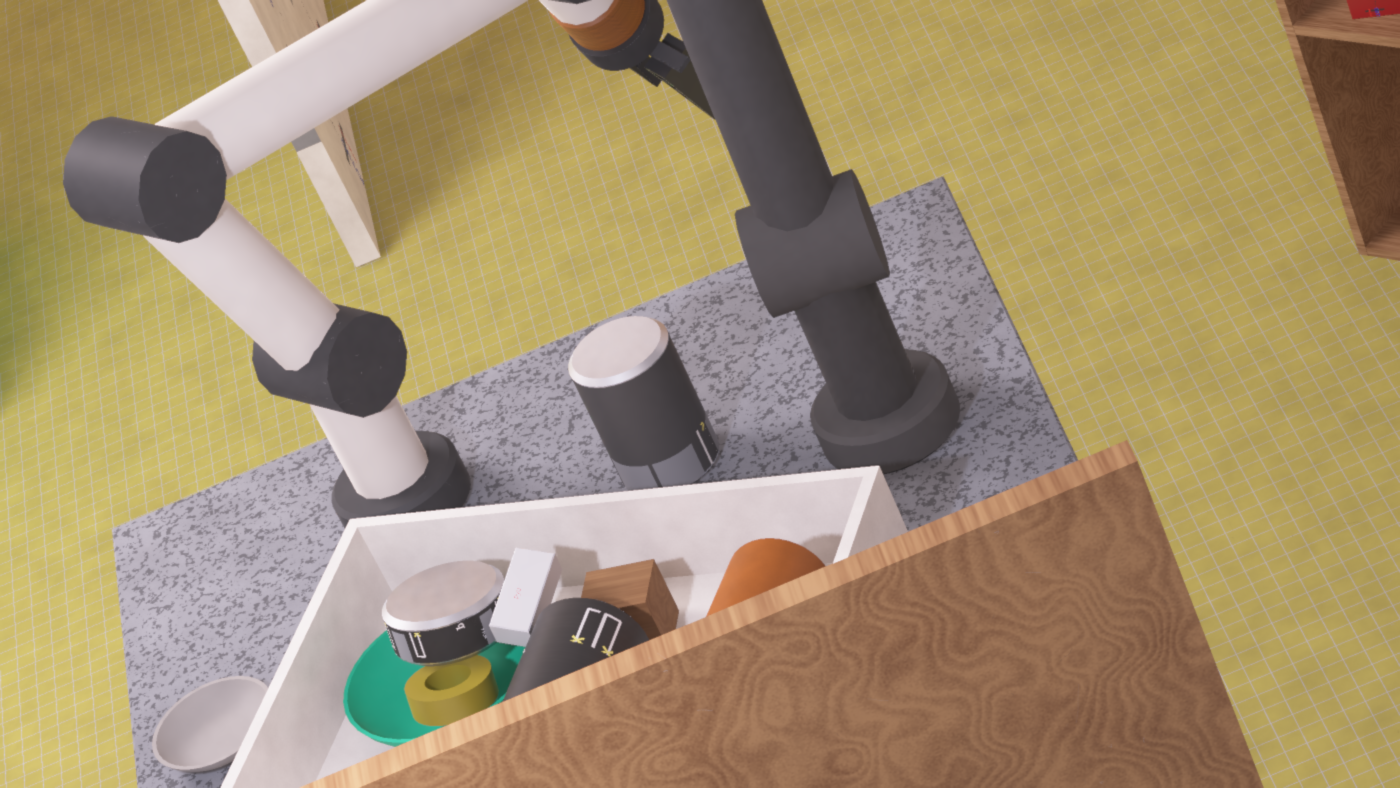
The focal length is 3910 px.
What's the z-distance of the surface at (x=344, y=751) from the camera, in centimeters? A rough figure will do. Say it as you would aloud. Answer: two hundred sixty-three centimetres
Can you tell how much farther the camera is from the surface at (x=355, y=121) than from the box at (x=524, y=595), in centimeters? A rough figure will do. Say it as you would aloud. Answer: two hundred sixty-two centimetres
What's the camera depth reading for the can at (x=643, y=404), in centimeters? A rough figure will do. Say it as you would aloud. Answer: two hundred sixty-eight centimetres
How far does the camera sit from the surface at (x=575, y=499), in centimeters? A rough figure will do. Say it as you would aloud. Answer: two hundred sixty-four centimetres
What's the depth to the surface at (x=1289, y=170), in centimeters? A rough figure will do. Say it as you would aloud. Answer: four hundred thirty-five centimetres
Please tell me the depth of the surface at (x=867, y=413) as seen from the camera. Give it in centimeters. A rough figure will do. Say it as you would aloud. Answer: two hundred sixty-five centimetres
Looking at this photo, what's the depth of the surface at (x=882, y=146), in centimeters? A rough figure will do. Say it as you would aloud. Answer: four hundred sixty-eight centimetres
